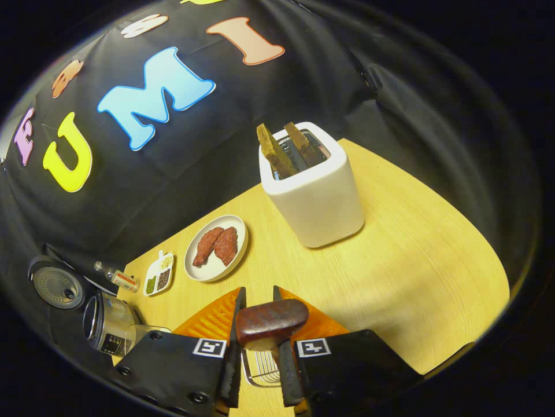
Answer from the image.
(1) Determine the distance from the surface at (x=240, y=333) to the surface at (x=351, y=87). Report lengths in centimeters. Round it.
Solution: ~78 centimeters
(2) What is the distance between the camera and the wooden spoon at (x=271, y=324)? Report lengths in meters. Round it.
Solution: 0.06 meters.
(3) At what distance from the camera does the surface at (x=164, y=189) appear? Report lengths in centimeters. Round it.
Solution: It's about 58 centimeters away.
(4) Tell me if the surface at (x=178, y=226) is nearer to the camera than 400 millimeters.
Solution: No.
